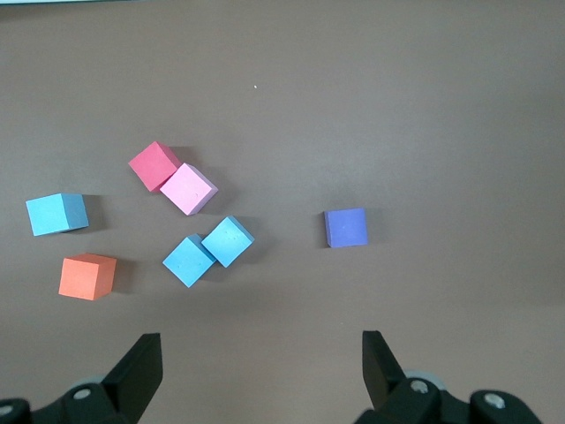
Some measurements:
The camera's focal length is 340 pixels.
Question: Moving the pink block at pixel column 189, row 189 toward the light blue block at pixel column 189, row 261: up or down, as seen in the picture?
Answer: down

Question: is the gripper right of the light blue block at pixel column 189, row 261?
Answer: yep

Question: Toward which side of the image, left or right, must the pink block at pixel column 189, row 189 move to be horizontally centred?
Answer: right

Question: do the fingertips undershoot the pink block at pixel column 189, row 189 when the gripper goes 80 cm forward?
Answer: nope

